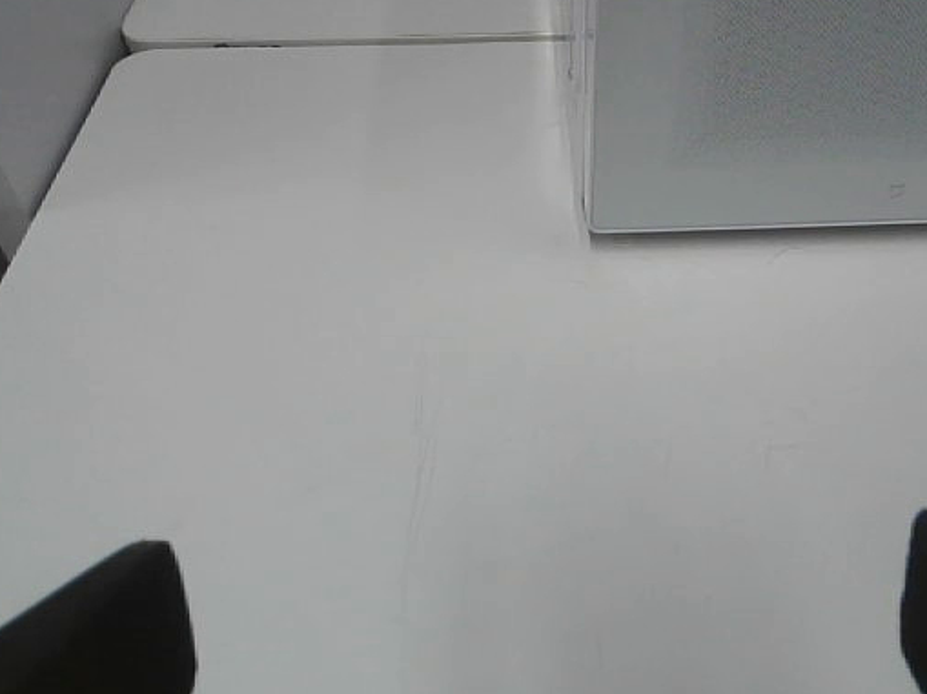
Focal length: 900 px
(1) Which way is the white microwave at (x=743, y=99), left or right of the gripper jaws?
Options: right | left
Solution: right
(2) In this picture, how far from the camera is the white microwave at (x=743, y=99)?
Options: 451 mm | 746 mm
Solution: 451 mm
